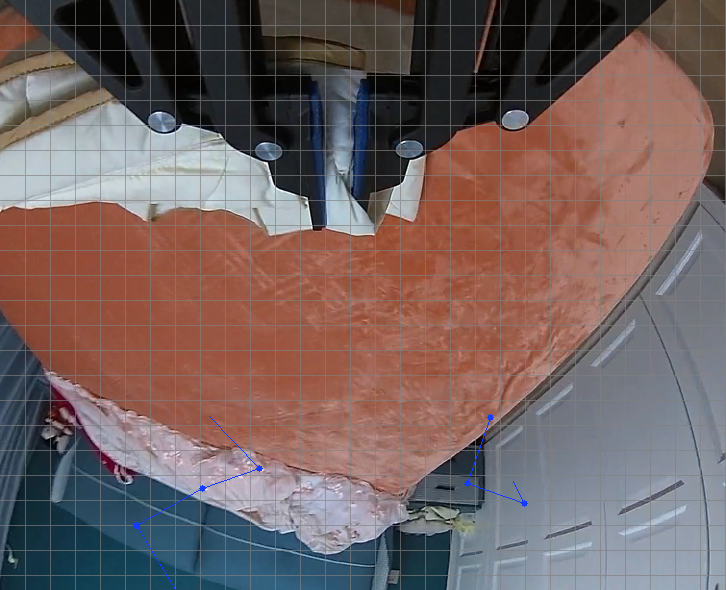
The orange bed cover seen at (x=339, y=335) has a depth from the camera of twenty-three inches.
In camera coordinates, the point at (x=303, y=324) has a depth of twenty-three inches.
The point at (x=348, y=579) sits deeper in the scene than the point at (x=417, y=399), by twenty-four inches.
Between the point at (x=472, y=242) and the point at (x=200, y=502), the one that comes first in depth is the point at (x=472, y=242).
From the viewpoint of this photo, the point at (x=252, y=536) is fifty-three inches away.
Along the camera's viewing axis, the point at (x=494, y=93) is three inches out.
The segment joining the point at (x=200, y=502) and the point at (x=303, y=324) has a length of fifty-eight inches.
